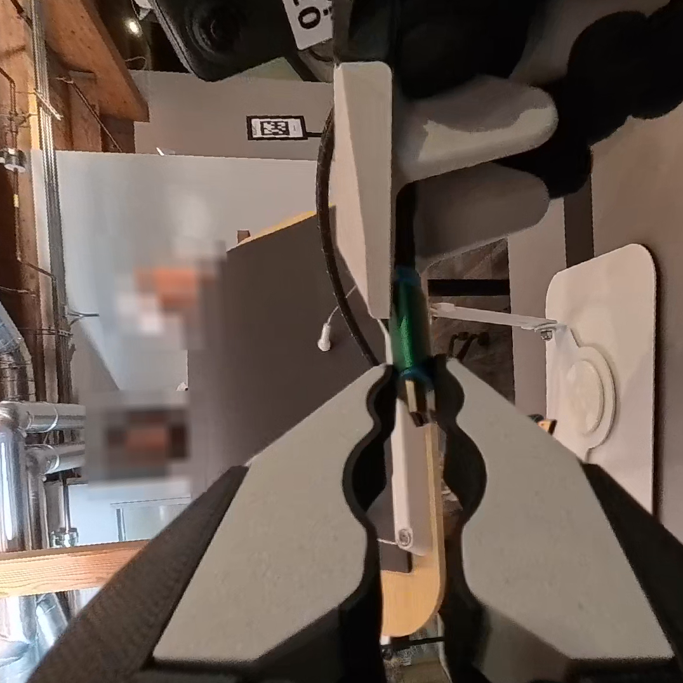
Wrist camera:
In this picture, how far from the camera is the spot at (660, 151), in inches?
approximately 13.0 inches
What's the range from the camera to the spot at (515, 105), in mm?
approximately 143 millimetres
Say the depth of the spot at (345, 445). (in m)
approximately 0.099 metres
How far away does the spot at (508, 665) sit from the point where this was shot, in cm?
approximately 5.9 centimetres
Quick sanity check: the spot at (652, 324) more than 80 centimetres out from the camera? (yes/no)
no
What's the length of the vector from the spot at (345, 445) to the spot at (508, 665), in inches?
approximately 2.0 inches
